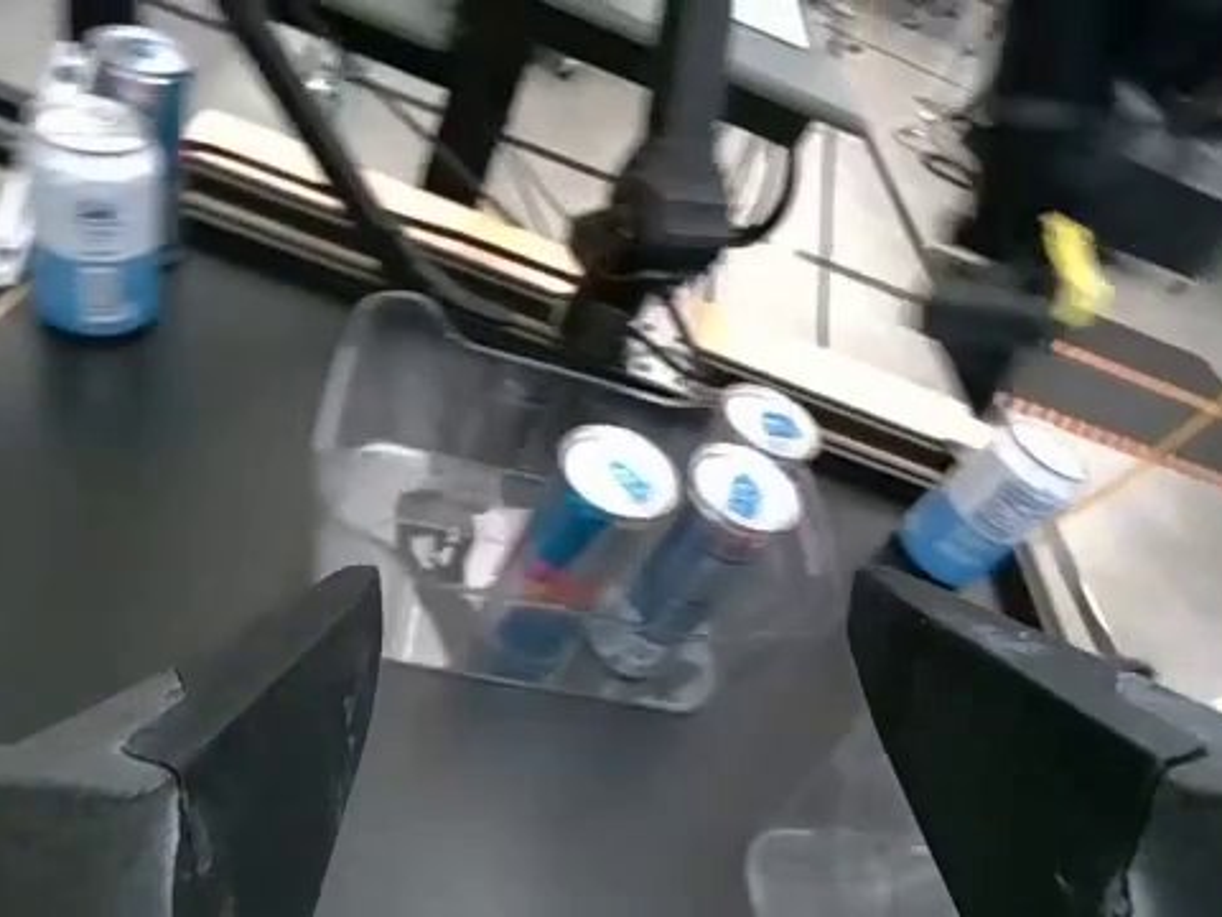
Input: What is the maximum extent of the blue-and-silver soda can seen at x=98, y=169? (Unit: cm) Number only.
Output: 12.7
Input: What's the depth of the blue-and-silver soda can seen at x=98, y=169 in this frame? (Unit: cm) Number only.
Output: 41.7
